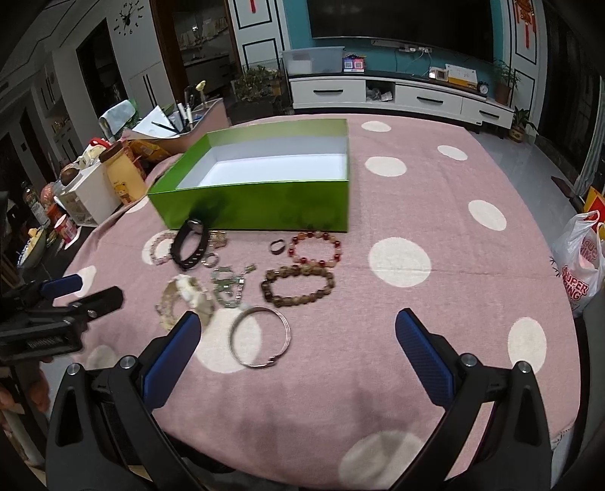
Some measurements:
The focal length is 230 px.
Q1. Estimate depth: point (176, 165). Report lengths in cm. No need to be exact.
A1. Estimated at 33 cm.

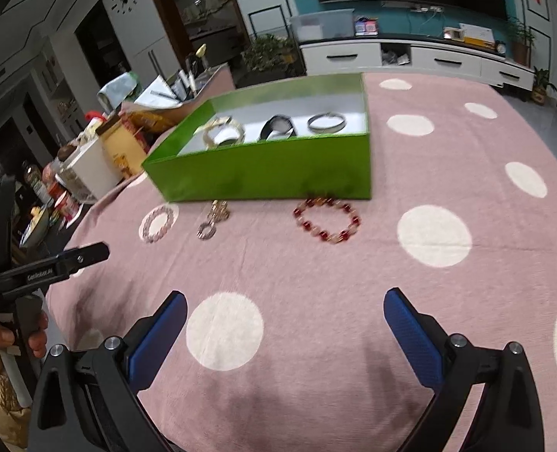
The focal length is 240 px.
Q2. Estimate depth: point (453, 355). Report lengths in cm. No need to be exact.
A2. Estimated at 5 cm.

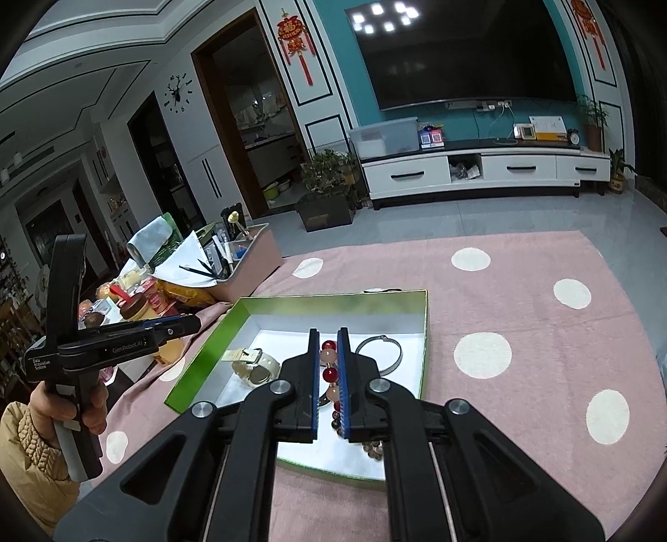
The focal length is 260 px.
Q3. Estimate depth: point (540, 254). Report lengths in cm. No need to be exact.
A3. Estimated at 34 cm.

